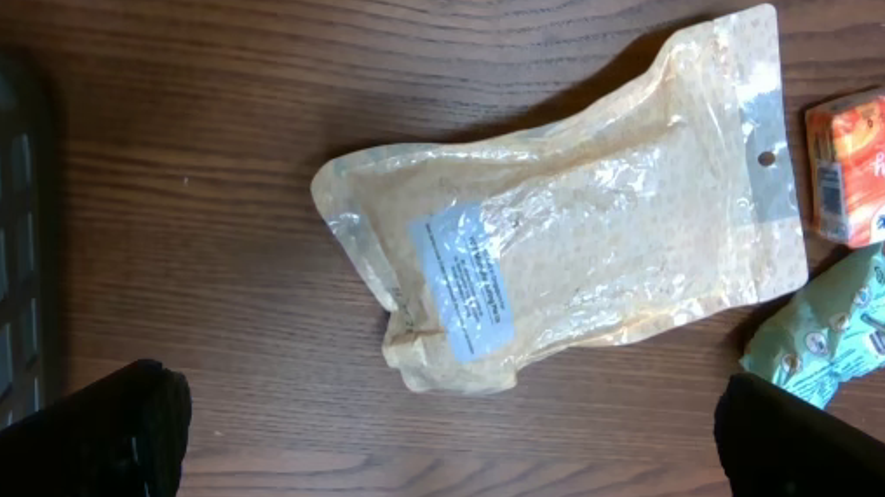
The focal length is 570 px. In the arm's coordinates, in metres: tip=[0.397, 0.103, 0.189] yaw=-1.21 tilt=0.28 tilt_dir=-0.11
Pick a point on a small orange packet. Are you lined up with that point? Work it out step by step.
Small orange packet: pixel (871, 135)
Going straight down, the gripper lands at: (397, 194)
Error right in the image ≈ 0.236 m
Error up in the image ≈ 0.026 m
Image right, in the arm's axes = (cos(yaw), sin(yaw)) = (cos(-1.21), sin(-1.21)) = (0.353, -0.936)
Image up, in the arm's axes = (-sin(yaw), cos(yaw)) = (0.936, 0.353)
Move = error right × image right + error up × image up = 0.236 × (0.353, -0.936) + 0.026 × (0.936, 0.353) = (0.108, -0.212) m
Goal = tip + move = (0.397, 0.103) + (0.108, -0.212) = (0.505, -0.109) m
Length of the move = √(0.108² + (-0.212)²) = 0.238 m
Lined up (within 0.02 m)? 0.238 ≥ 0.02, so no
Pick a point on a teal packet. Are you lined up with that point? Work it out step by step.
Teal packet: pixel (845, 332)
Going straight down, the gripper lands at: (397, 194)
Error right in the image ≈ 0.236 m
Error up in the image ≈ -0.079 m
Image right, in the arm's axes = (cos(yaw), sin(yaw)) = (cos(-1.21), sin(-1.21)) = (0.353, -0.936)
Image up, in the arm's axes = (-sin(yaw), cos(yaw)) = (0.936, 0.353)
Move = error right × image right + error up × image up = 0.236 × (0.353, -0.936) + (-0.079) × (0.936, 0.353) = (0.009, -0.249) m
Goal = tip + move = (0.397, 0.103) + (0.009, -0.249) = (0.406, -0.146) m
Length of the move = √(0.009² + (-0.249)²) = 0.249 m
Lined up (within 0.02 m)? 0.249 ≥ 0.02, so no
